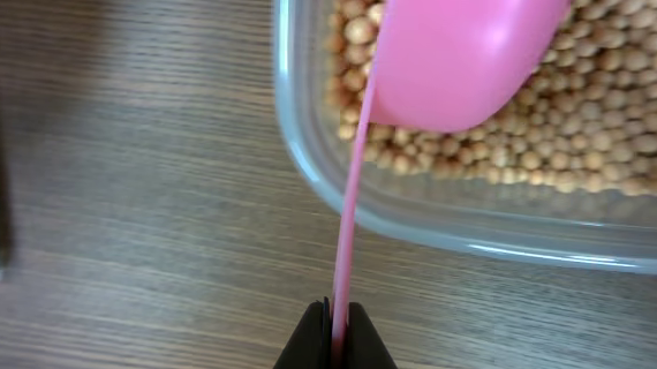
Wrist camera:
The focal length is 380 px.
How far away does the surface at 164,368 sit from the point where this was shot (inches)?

Approximately 8.4 inches

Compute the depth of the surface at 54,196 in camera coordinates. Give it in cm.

Approximately 19.0 centimetres

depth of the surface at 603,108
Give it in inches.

Approximately 5.3 inches

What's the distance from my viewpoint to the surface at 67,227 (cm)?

Approximately 19.4 centimetres

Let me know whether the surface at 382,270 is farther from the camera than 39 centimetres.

No

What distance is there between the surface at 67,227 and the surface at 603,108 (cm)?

Approximately 24.8 centimetres

